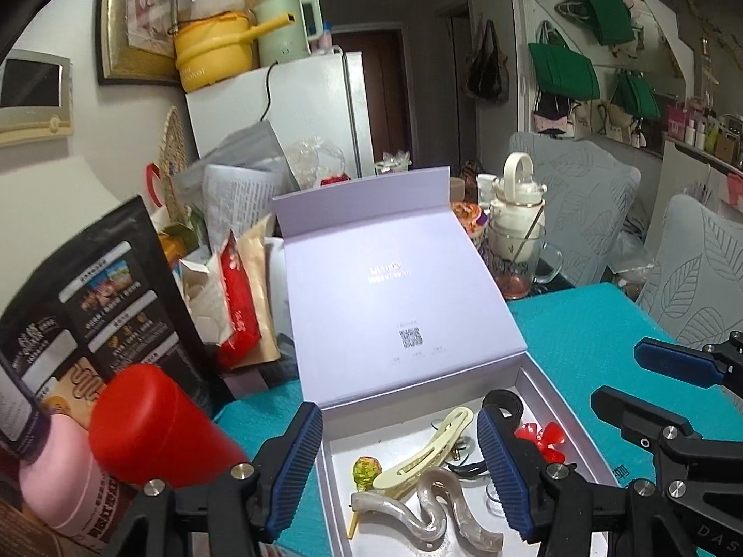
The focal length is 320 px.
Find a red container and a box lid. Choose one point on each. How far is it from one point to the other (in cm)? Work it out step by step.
Red container: at (146, 432), depth ~ 15.8 cm
Box lid: at (396, 301), depth ~ 32.1 cm
Gap in the image plane ~ 19.7 cm
Depth gap = 32.1 - 15.8 = 16.3 cm
Total distance = sqrt(gap in the image plane**2 + depth gap**2) = sqrt(19.7**2 + 16.3**2) = 25.6 cm
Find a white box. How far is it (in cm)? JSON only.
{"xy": [382, 259], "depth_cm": 34.9}
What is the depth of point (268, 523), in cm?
6.1
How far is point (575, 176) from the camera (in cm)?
63.8
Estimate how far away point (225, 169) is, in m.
0.376
